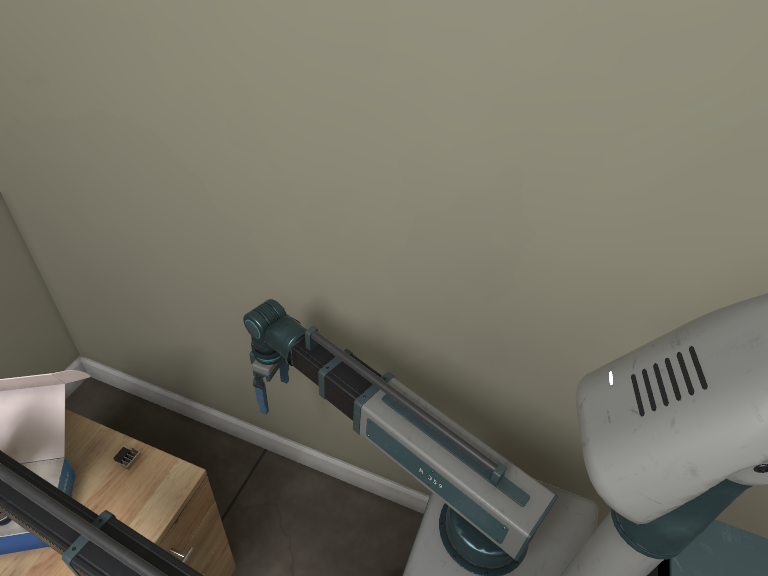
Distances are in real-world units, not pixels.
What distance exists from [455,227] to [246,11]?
508mm

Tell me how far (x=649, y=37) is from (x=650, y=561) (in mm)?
623

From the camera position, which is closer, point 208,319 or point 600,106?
point 600,106

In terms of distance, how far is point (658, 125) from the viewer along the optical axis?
0.776m

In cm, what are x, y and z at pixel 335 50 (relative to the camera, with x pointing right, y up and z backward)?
(-7.8, 38.3, -88.5)

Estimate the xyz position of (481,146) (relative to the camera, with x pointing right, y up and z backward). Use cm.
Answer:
(15.9, 23.1, -89.6)

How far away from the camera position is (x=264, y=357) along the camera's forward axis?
3.587 feet

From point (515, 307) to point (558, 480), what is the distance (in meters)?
0.574

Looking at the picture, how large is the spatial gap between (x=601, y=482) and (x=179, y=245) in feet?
4.017

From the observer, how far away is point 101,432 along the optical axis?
121.9 cm

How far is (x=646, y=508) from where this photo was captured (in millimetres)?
335

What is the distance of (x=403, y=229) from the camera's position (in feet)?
3.496

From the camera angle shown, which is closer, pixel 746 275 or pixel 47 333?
pixel 746 275

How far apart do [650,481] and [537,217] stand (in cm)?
66.7

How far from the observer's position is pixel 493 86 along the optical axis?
82.8cm

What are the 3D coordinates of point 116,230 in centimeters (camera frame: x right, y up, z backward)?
(-69.2, 14.9, -141.9)

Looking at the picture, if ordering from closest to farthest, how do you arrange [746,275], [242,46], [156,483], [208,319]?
[746,275] < [242,46] < [156,483] < [208,319]

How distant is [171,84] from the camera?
105.2 cm

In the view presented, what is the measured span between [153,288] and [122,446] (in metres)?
0.482

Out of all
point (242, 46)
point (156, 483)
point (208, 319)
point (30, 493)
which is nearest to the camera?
point (30, 493)

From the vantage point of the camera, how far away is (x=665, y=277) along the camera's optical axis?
0.922 meters

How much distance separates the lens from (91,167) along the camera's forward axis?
1.297 m

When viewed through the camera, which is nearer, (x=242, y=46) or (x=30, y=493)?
(x=30, y=493)
